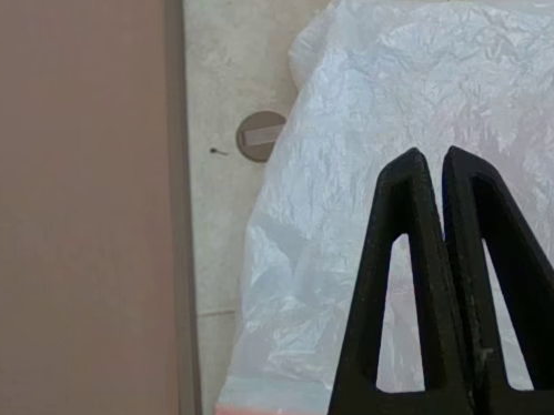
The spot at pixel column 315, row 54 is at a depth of 26.9 in.
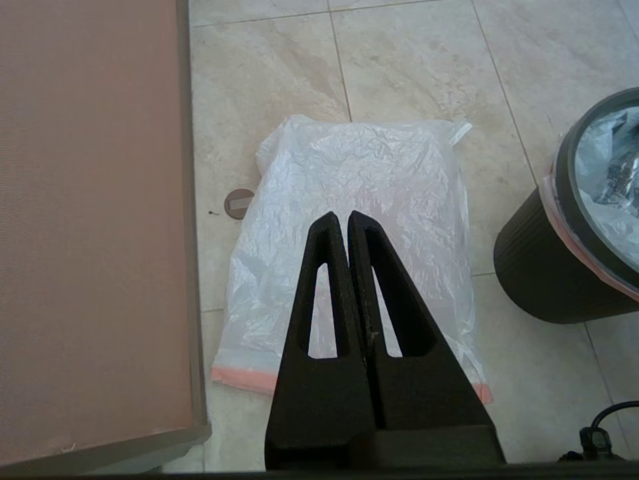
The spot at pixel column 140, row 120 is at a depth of 21.4 in.
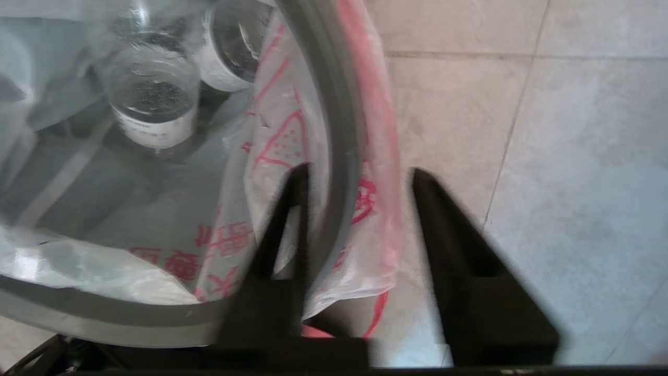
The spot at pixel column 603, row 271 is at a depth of 20.9 in.
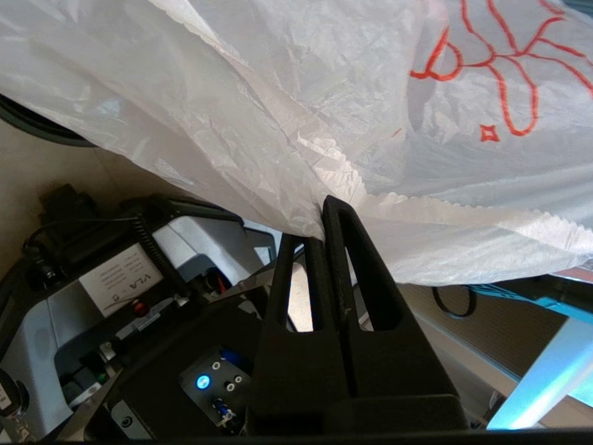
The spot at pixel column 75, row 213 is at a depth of 23.9 in.
